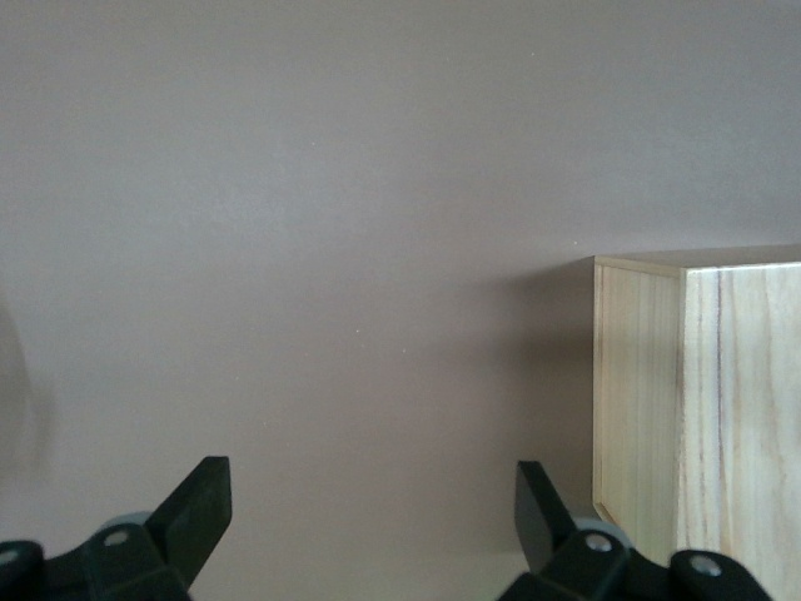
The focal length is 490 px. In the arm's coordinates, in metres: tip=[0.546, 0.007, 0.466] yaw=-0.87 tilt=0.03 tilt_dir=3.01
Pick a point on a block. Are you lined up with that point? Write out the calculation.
Block: pixel (696, 462)
Spot straight below the gripper: (404, 314)
Offset right in the picture ~ 0.266 m
Offset up in the picture ~ -0.114 m
Picture right, in the arm's axes = (cos(yaw), sin(yaw)) = (cos(-0.87), sin(-0.87)) = (0.645, -0.764)
Picture up, in the arm's axes = (-sin(yaw), cos(yaw)) = (0.764, 0.645)
Move = offset right * picture right + offset up * picture up = 0.266 * (0.645, -0.764) + (-0.114) * (0.764, 0.645) = (0.084, -0.277) m
New position = tip + move = (0.546, 0.007) + (0.084, -0.277) = (0.630, -0.270) m
Length of the move = sqrt(0.084**2 + (-0.277)**2) = 0.289 m
Lined up (within 0.02 m)? 0.289 >= 0.02, so no
